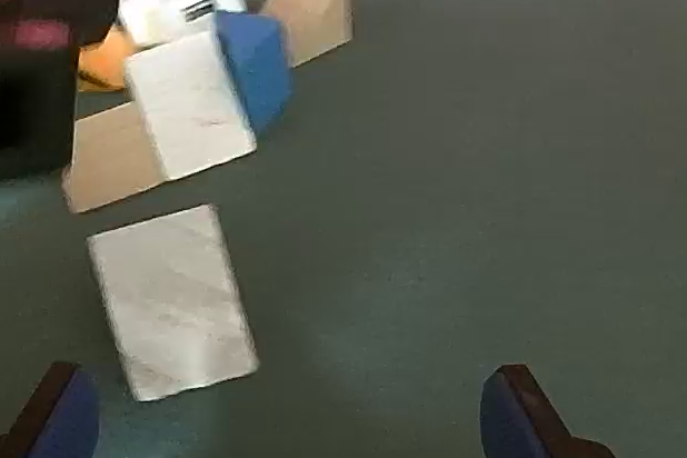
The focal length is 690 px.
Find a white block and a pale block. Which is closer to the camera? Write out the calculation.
White block: pixel (169, 289), depth ≈ 15.8 cm
Pale block: pixel (113, 153), depth ≈ 20.6 cm
Compare the depths: 15.8 < 20.6
Closer: white block
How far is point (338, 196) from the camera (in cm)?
19.8
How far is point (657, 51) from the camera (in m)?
0.234
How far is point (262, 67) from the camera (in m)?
0.213
